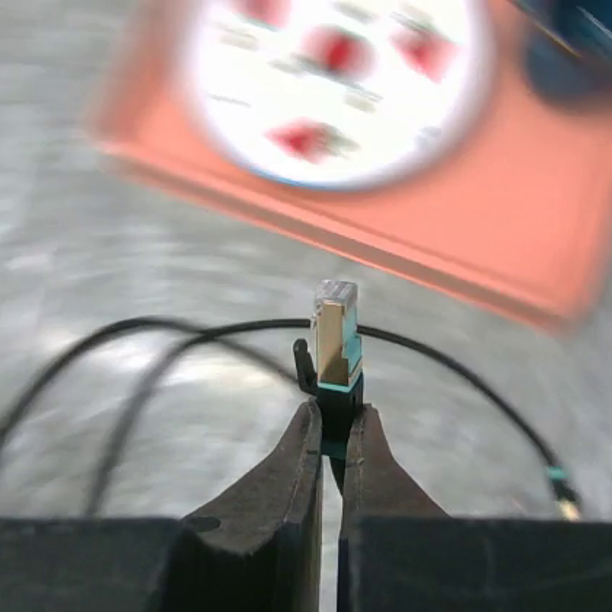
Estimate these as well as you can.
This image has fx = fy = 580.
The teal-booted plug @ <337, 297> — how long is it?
1.0 inches.
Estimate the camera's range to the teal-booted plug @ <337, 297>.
5.1 inches.
